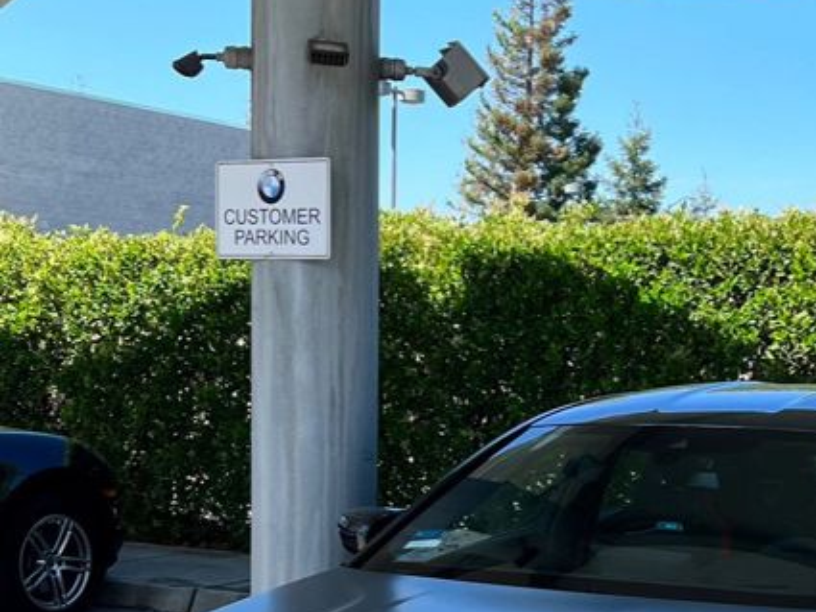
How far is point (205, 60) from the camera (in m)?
7.777
